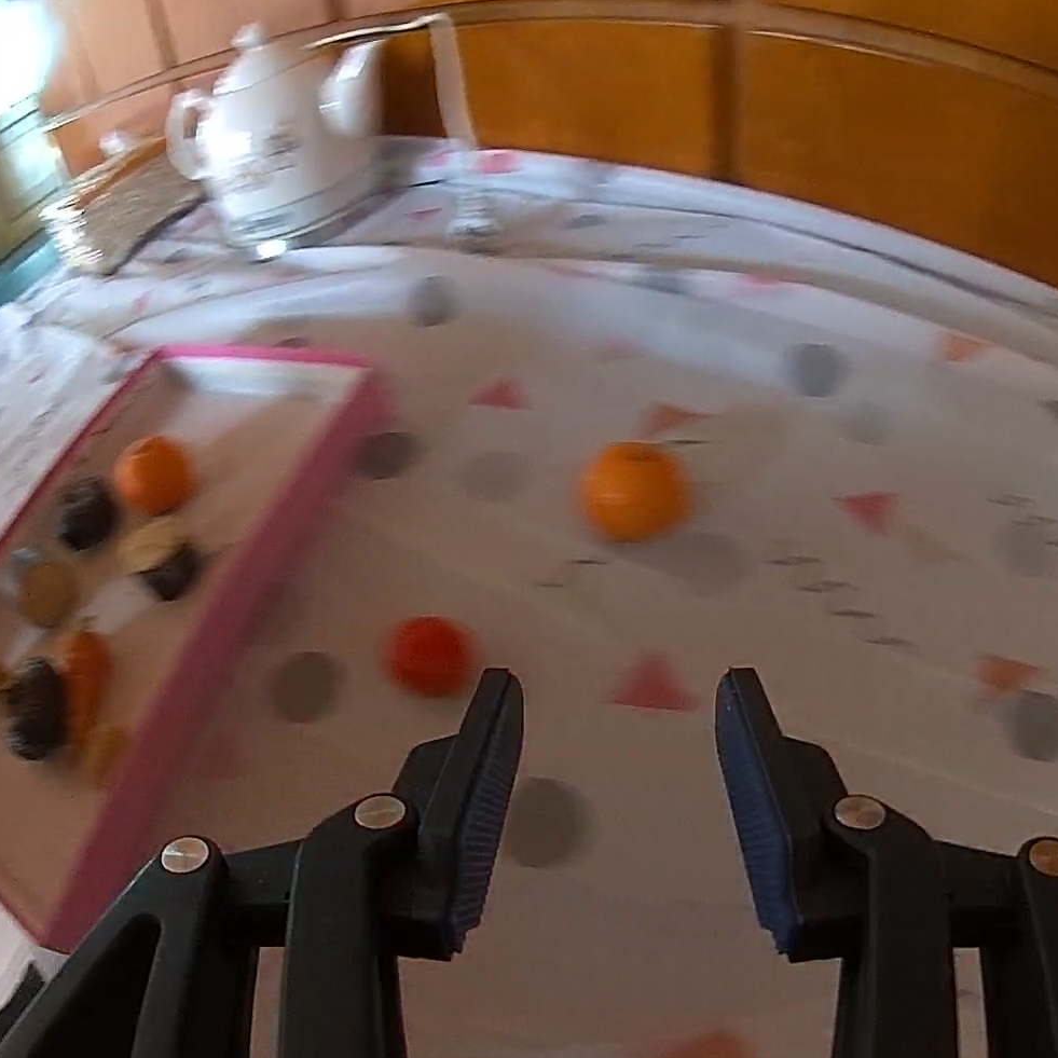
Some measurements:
comparing the red fruit located at [427, 654] and the orange located at [634, 491], the one that's actually smaller is the red fruit.
Judged by distance to the camera, the orange located at [634, 491] versus the kettle is closer.
Centring the kettle horizontally in the photo means moving it to the right.
the location of the red fruit located at [427, 654] relative to the orange located at [634, 491], in camera left/right, up/down, forward/back: 7.3 cm to the left, 5.7 cm down and 3.6 cm back
The horizontal direction the box located at [287, 511] must move in the image to reach the orange located at [634, 491] is right.
In this shot, the vertical image direction of the red fruit located at [427, 654] with respect to the kettle is down.
the kettle is the destination; in depth from the camera, the box located at [287, 511] goes farther
